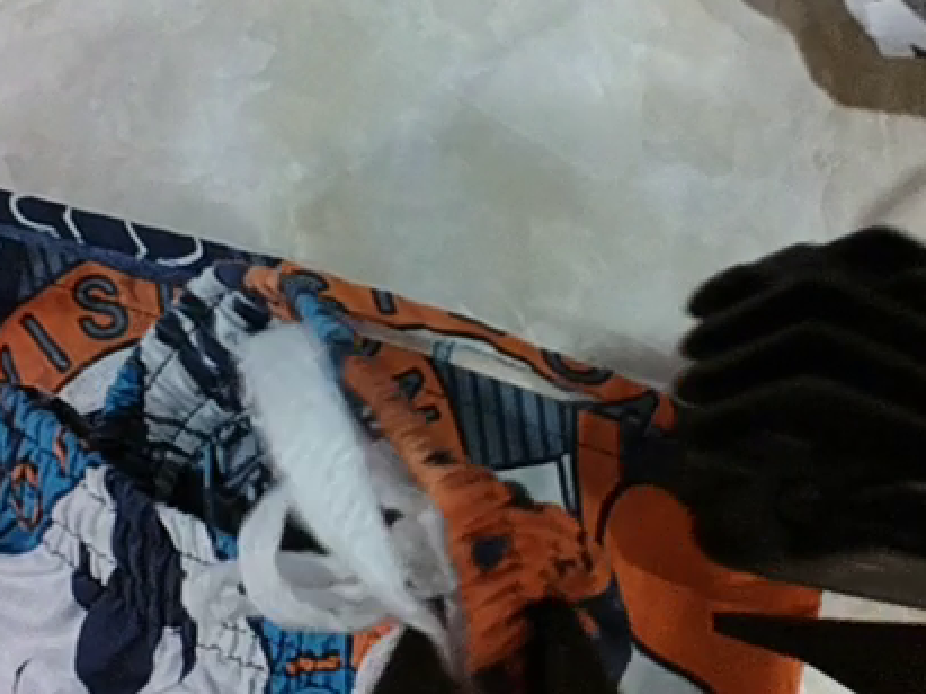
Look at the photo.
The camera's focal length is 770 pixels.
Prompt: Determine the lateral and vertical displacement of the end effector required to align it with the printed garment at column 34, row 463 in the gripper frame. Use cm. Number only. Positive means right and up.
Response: (-11.0, -2.7)

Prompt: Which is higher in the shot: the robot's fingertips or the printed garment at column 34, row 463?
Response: the printed garment at column 34, row 463

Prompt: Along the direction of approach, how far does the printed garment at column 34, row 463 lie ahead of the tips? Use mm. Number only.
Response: 56

